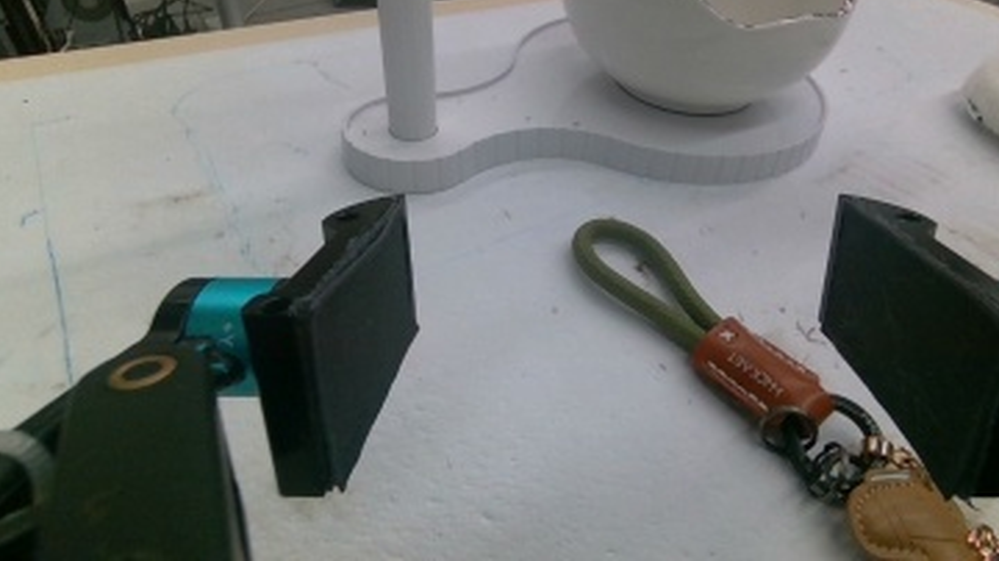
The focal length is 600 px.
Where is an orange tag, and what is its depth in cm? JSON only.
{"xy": [739, 359], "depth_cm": 17.8}
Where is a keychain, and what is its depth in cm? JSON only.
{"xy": [906, 523], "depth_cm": 14.7}
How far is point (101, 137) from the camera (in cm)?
25.2
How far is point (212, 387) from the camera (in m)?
0.06
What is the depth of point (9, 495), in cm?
5.8
